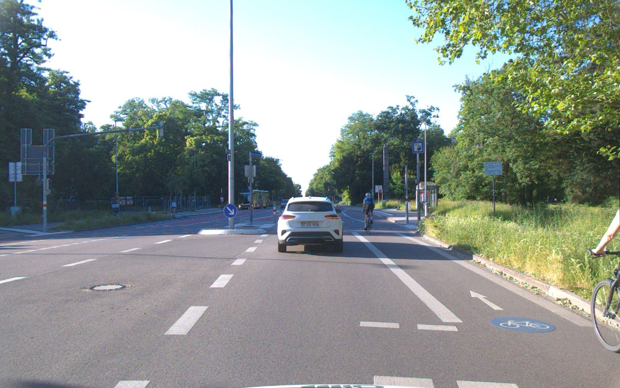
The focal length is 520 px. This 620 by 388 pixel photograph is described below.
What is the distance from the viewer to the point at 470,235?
49.7 ft

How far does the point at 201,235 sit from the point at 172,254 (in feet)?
24.9

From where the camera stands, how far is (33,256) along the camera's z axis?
1380 cm

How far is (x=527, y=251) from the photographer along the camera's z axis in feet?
33.7

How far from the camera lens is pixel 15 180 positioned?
35526 millimetres

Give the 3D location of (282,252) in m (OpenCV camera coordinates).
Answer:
(-0.89, 1.57, 14.00)

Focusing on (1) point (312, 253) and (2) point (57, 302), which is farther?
(1) point (312, 253)

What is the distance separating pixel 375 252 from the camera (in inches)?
558

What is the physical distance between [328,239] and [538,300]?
250 inches

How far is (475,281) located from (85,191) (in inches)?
1805

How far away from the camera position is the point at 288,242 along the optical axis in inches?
526

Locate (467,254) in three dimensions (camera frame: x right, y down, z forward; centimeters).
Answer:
(398, 159, 1360)

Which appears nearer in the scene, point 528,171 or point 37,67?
point 37,67

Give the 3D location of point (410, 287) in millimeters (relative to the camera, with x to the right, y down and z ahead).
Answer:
(1615, 1559, 8797)

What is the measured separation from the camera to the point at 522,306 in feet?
24.4

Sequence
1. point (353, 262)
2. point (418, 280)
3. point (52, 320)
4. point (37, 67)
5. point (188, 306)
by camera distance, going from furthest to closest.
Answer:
point (37, 67) > point (353, 262) > point (418, 280) > point (188, 306) > point (52, 320)

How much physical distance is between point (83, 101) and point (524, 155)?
50.4m

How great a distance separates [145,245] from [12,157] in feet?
90.8

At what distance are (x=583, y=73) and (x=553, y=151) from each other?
7040 cm

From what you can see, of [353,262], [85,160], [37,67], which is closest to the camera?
[353,262]

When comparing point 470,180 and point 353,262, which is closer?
point 353,262

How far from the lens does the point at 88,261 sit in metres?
12.3

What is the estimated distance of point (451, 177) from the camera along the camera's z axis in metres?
70.0
